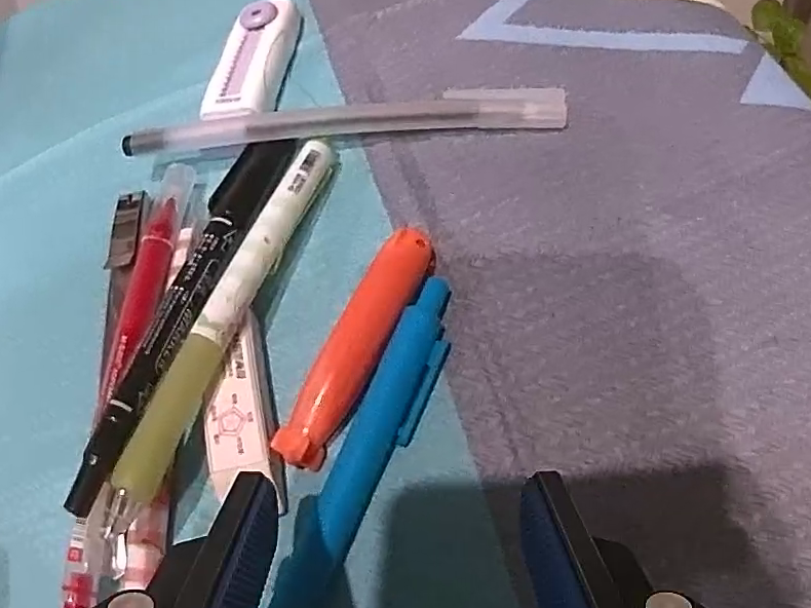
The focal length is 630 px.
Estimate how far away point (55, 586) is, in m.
0.15
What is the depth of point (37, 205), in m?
0.22
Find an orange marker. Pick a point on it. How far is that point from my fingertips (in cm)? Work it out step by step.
Where the fingertips would meet: at (404, 497), depth ≈ 12.9 cm
Orange marker: at (344, 365), depth ≈ 15.3 cm
Ahead = object depth − fingertip depth = 15.3 − 12.9 = 2.4 cm
Right of the fingertips ≈ -1.4 cm
Down from the fingertips ≈ -2.6 cm
Straight-line distance = √(ahead² + right² + down²) = √(2.4² + (-1.4)² + (-2.6)²) = 3.8 cm
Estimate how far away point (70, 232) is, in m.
0.21
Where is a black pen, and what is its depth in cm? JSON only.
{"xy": [241, 193], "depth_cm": 18.4}
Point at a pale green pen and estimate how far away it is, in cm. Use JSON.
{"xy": [196, 365], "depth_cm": 14.8}
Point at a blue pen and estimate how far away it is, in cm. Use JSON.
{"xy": [413, 359], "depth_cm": 15.1}
